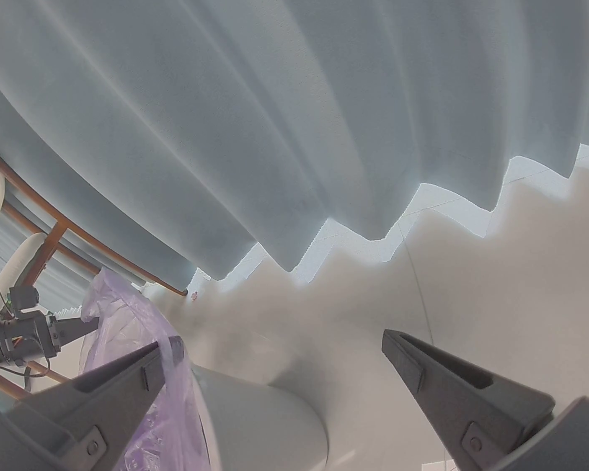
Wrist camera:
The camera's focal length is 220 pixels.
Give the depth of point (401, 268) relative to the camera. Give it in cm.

Approx. 33.6cm.

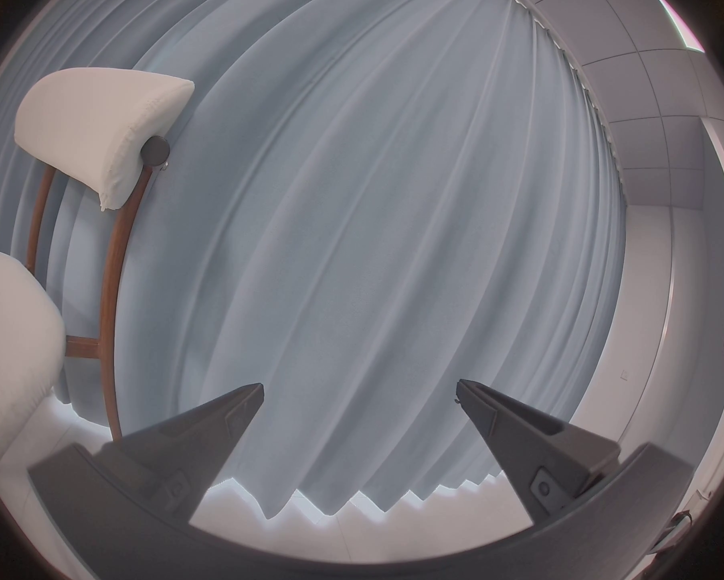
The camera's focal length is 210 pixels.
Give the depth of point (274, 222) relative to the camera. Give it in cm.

Approx. 24.5cm.

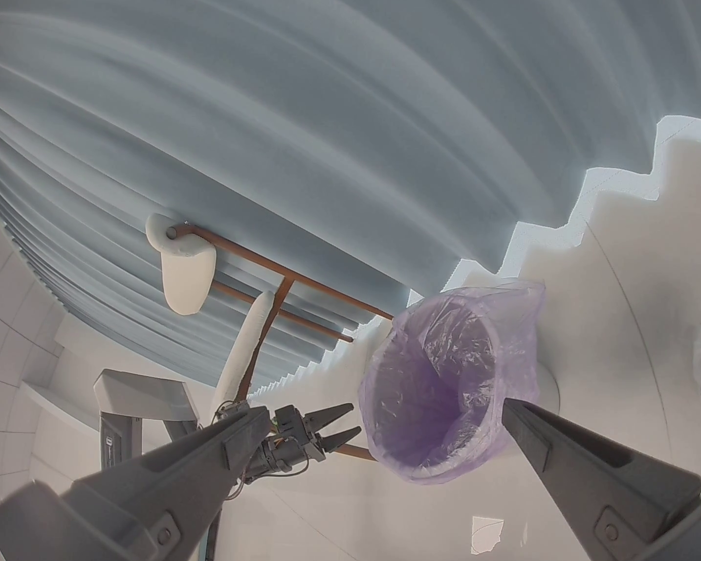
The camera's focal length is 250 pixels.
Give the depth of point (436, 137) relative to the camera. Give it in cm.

Approx. 40.5cm.

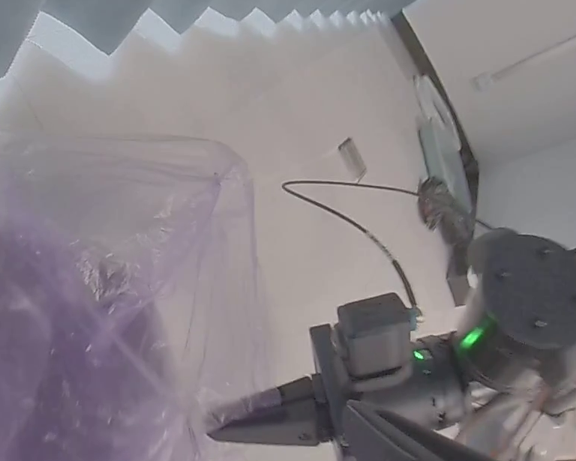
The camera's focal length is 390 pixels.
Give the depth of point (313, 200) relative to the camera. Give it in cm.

Approx. 93.7cm.

